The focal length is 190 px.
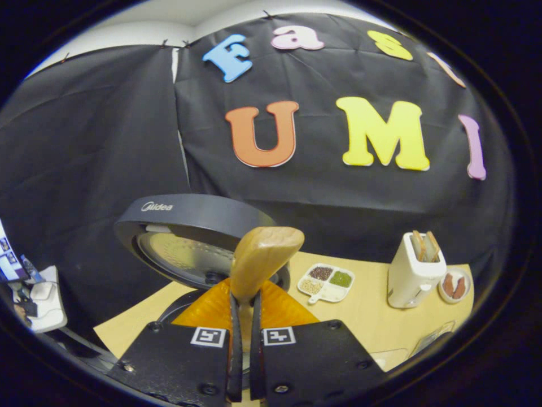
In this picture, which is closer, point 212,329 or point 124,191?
point 212,329

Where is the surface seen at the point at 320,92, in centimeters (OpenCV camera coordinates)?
(22.3, -49.6, 57.5)

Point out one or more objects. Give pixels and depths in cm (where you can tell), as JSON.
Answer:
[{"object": "spoon handle", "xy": [265, 254], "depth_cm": 8.5}, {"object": "raised lid", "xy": [187, 224], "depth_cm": 12.1}, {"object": "white toaster", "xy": [412, 274]}, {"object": "small plate", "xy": [453, 285]}]

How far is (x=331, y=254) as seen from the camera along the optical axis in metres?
0.74

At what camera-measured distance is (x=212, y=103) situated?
28.34 inches

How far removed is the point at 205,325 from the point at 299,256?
2.036 feet

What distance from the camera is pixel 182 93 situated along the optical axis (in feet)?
2.37

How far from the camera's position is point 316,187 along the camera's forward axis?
2.288 ft

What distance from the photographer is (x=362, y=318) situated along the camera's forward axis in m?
0.34

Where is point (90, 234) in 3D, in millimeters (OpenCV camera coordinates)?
(-943, 189, 578)

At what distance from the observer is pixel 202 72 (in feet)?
2.18

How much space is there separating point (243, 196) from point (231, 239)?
2.273 feet

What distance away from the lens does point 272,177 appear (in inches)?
29.41

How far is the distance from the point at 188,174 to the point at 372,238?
942mm

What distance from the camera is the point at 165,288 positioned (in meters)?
0.47

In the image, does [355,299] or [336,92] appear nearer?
[355,299]

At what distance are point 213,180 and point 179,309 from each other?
2.247 ft

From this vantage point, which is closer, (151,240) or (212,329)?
(212,329)
